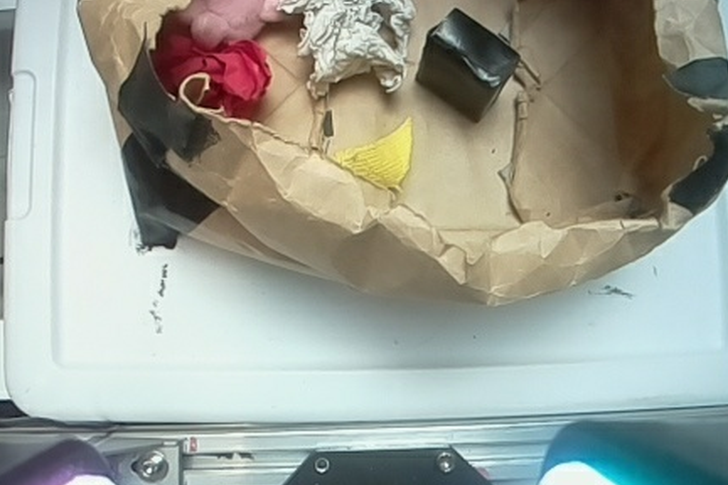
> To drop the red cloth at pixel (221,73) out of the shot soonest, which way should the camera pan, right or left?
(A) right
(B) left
A
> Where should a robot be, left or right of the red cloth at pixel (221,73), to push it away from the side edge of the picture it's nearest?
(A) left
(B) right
A
